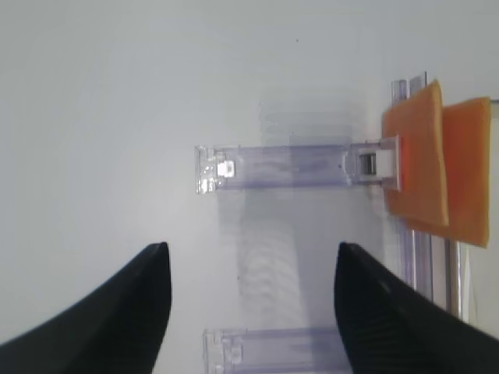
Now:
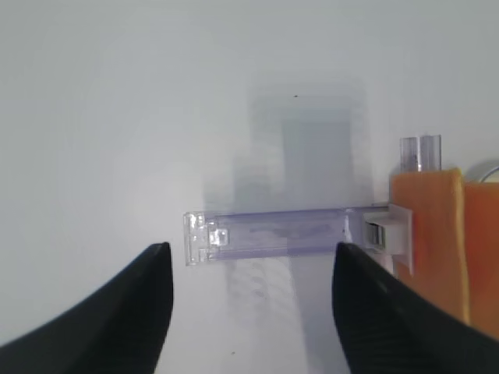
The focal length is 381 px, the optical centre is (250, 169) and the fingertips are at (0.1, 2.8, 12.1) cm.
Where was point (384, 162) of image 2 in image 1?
[377, 105]
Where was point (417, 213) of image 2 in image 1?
[403, 137]
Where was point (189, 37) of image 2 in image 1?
out of view
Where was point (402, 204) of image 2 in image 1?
[391, 134]
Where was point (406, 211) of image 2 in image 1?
[394, 138]
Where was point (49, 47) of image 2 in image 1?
out of view
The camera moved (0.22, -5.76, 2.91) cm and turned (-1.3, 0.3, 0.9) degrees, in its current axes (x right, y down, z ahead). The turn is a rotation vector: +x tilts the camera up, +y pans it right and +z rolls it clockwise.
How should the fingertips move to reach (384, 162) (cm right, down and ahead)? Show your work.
Same point in image 1: (377, 105)
Lens distortion: small
Corrected for the turn = (377, 105) rotated by (1.3, -0.3, -0.9) degrees = (374, 94)
Disparity in y = 94 - 162 = -68 px
Pixels from centre = 94 - 169 = -75 px
Depth = (focal length * move down - pixels from centre * move ahead) / disparity = (381 * (-5.76) - (-75) * 2.91) / (-68) = (-2194.56 - (-218.25)) / (-68) = -1976.31 / (-68) = 29.1 cm
Right of the camera = (x - centre x) * depth / focal length = (384 - 250) * 29.1 / 381 = 10.2 cm
Down from the camera = (y - centre y) * depth / focal length = (162 - 169) * 29.1 / 381 = -0.5 cm
From the fingertips = (right, down, depth) - fingertips = (10.2, -0.5, 29.1) - (0.1, 2.8, 12.1) = (10.1, -3.3, 17.0) cm
Between the fingers? no
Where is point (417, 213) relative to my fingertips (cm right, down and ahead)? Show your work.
Same point in image 1: (403, 137)
Lens distortion: small
Corrected for the turn = (403, 137) rotated by (1.3, -0.3, -0.9) degrees = (400, 126)
Disparity in y = 126 - 213 = -87 px
Pixels from centre = 126 - 169 = -43 px
Depth = (focal length * move down - pixels from centre * move ahead) / disparity = (381 * (-5.76) - (-43) * 2.91) / (-87) = (-2194.56 - (-125.13)) / (-87) = -2069.43 / (-87) = 23.8 cm
Right of the camera = (x - centre x) * depth / focal length = (417 - 250) * 23.8 / 381 = 10.4 cm
Down from the camera = (y - centre y) * depth / focal length = (213 - 169) * 23.8 / 381 = 2.7 cm
From the fingertips = (right, down, depth) - fingertips = (10.4, 2.7, 23.8) - (0.1, 2.8, 12.1) = (10.3, -0.1, 11.7) cm
Between the fingers? no
